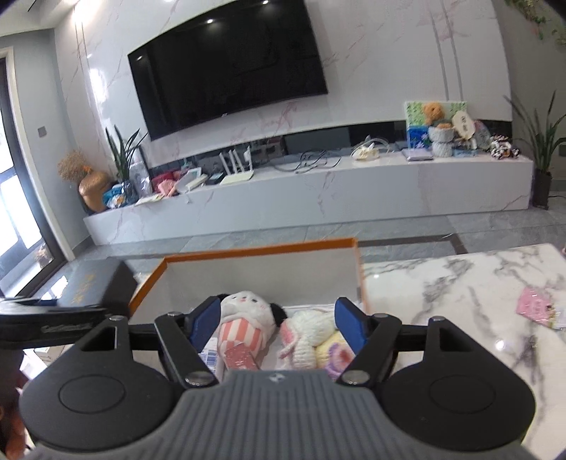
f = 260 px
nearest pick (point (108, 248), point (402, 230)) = point (402, 230)
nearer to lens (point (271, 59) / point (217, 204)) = point (271, 59)
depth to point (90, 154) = 1.89 m
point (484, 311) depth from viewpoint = 0.29 m
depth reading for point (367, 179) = 1.27 m
